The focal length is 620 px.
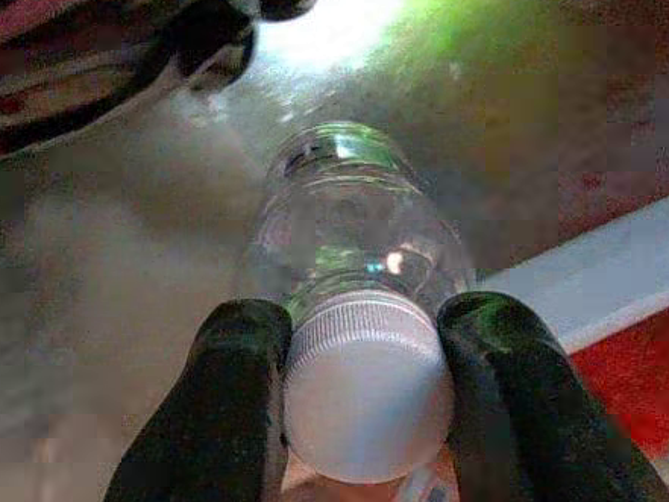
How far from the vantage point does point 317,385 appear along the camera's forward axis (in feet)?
0.281

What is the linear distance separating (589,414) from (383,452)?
3.2 cm

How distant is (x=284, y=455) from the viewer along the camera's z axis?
3.12 inches

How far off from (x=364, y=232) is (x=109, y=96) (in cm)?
19.4

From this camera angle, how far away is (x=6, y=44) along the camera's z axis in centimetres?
26.1

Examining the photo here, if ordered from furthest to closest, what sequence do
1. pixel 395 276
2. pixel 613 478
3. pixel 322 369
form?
pixel 395 276, pixel 322 369, pixel 613 478

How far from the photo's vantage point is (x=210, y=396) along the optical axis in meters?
0.070

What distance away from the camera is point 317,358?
3.36 inches

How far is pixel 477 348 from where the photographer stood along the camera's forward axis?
0.082 m

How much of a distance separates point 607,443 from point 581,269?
12.4 centimetres

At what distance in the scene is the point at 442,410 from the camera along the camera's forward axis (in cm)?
8.7

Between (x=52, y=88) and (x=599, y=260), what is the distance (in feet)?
0.771

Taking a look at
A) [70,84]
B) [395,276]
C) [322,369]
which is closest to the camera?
[322,369]

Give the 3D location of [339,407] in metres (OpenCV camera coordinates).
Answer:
(0.001, 0.022, 0.086)

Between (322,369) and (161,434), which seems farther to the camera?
(322,369)

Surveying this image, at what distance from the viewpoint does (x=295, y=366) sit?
0.283 feet

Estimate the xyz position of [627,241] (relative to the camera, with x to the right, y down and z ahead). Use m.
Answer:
(0.086, -0.003, 0.181)

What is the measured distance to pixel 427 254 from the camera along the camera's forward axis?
0.127 metres

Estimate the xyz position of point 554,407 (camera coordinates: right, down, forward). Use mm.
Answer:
(24, 17, 66)

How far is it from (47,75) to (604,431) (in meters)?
0.276

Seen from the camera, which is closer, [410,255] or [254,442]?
[254,442]

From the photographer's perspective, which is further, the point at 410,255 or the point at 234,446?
the point at 410,255
